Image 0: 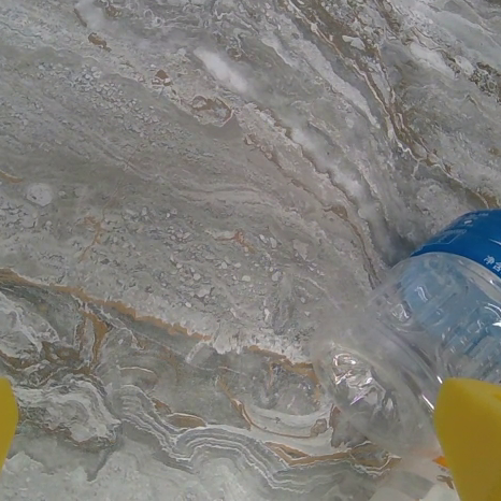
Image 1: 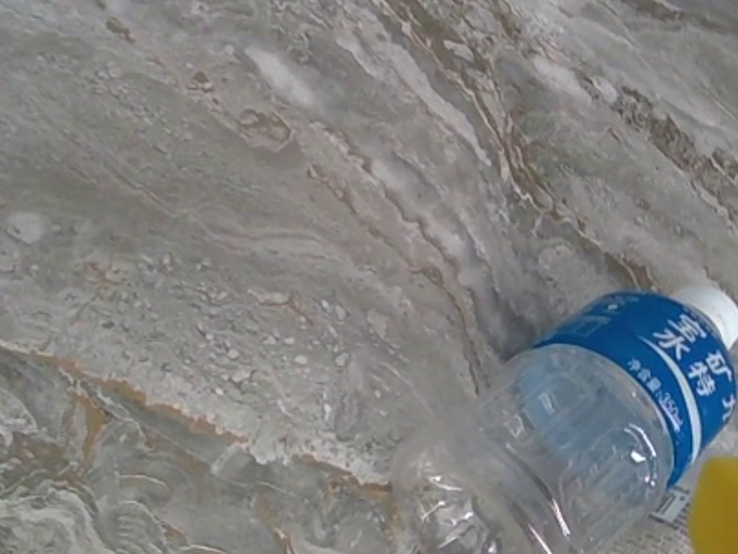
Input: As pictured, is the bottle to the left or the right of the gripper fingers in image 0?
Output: right
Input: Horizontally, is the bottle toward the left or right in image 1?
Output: right
